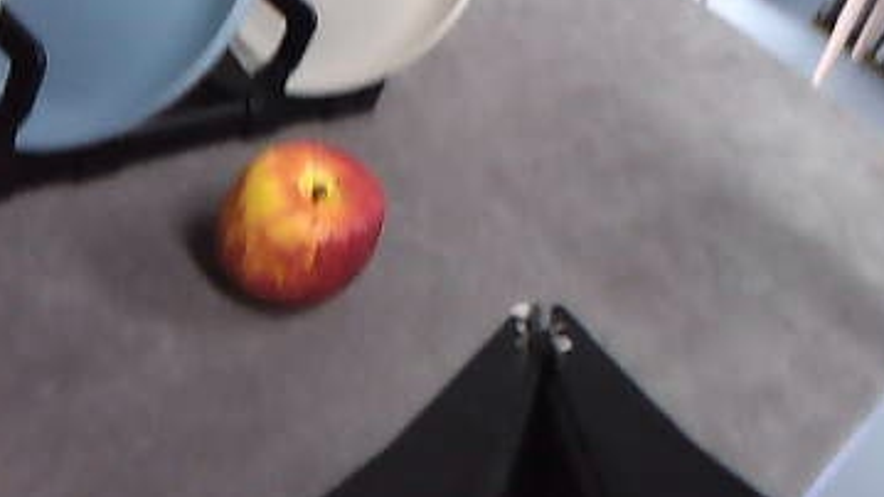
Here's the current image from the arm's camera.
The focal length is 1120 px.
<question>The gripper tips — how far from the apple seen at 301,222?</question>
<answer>Approximately 37.0 centimeters.</answer>
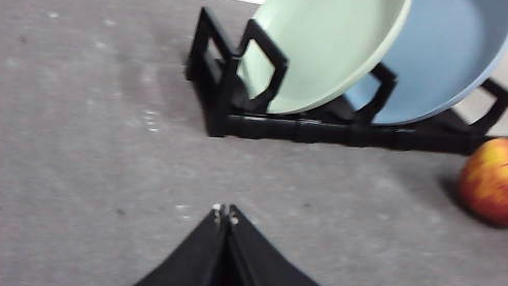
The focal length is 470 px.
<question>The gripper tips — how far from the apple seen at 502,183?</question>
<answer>Approximately 34.8 centimeters.</answer>
